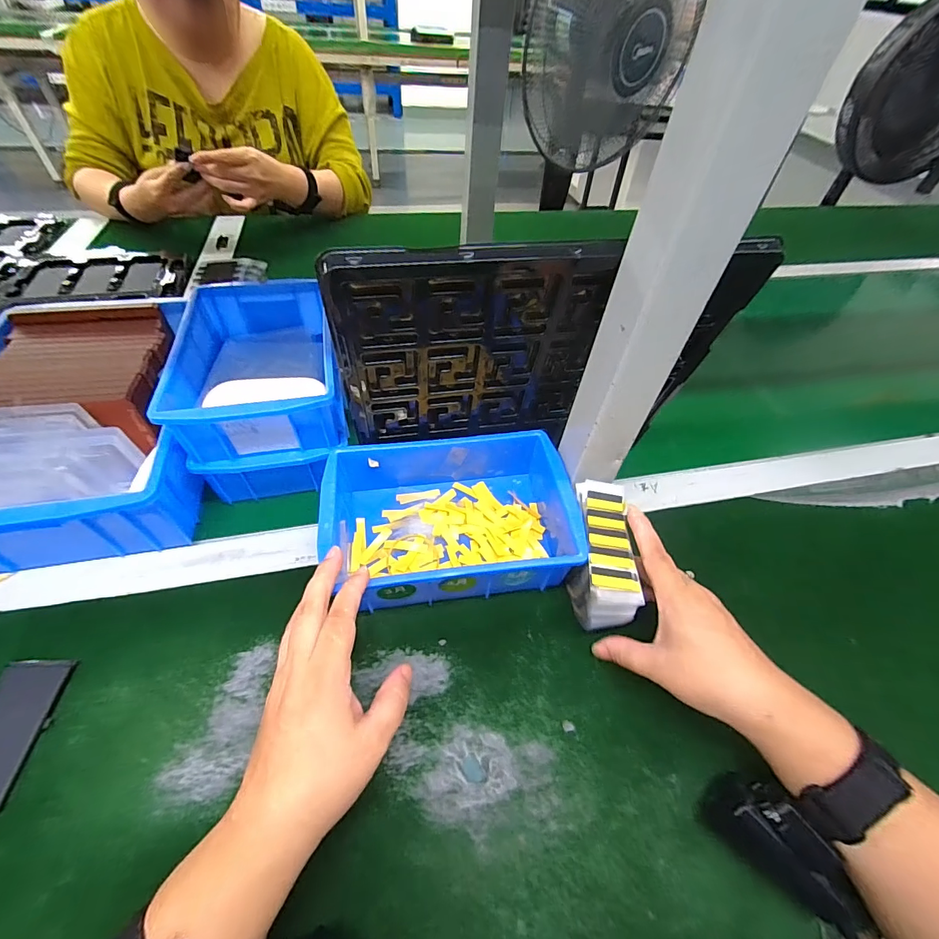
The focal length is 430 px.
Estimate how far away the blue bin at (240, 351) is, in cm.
40.4
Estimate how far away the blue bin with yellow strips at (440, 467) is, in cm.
36.9
